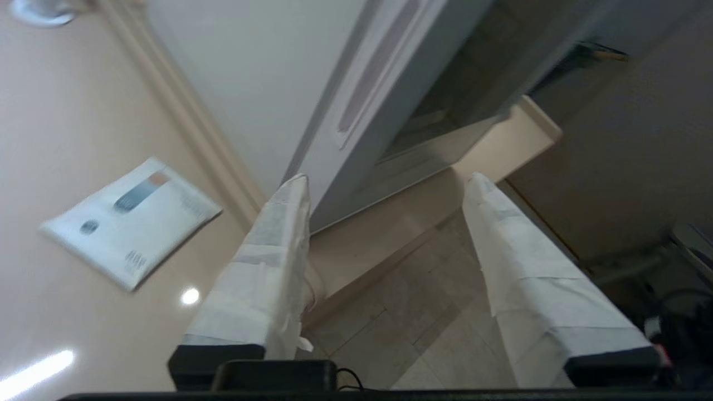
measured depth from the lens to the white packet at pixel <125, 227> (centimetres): 36.1
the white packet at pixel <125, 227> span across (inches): 5.0
